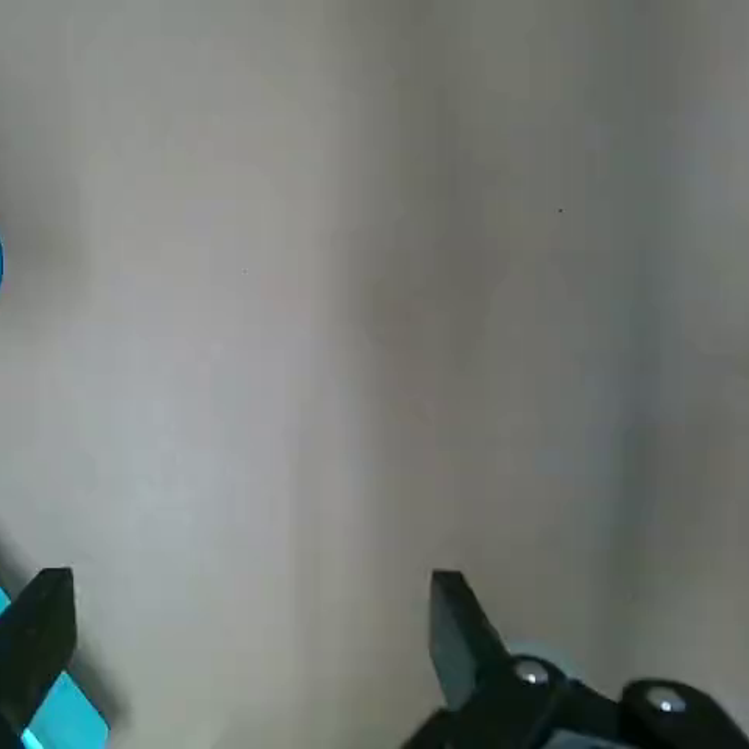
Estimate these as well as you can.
**Please find the distance between the screw near column 662, row 698 and the gripper's fingertips. A rough figure will do.**
93mm.

